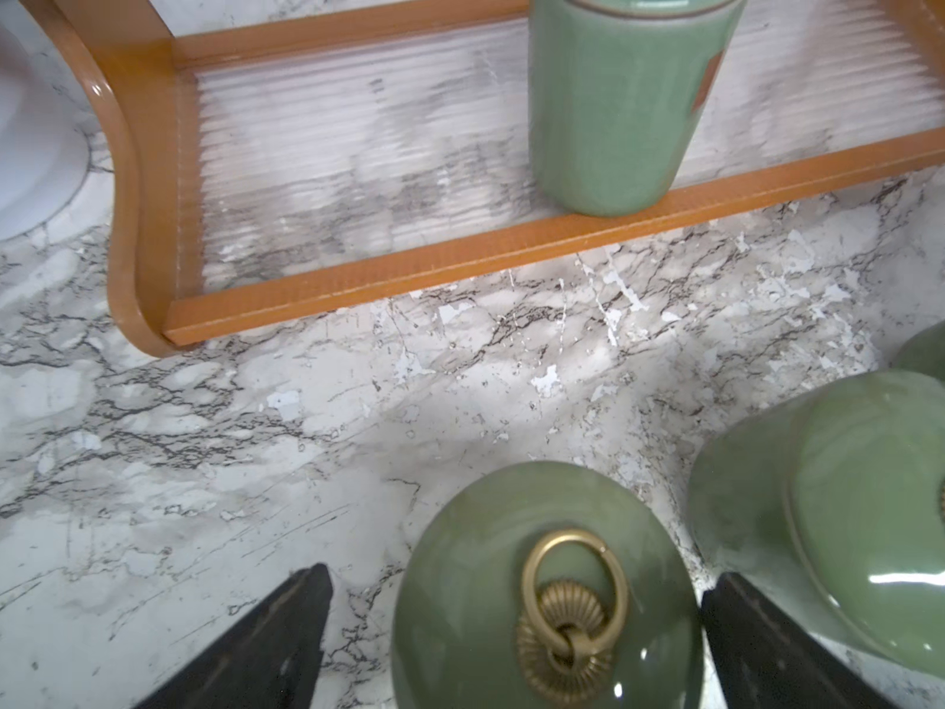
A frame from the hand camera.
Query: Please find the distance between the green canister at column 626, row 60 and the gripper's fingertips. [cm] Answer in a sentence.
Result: The gap is 15.2 centimeters.
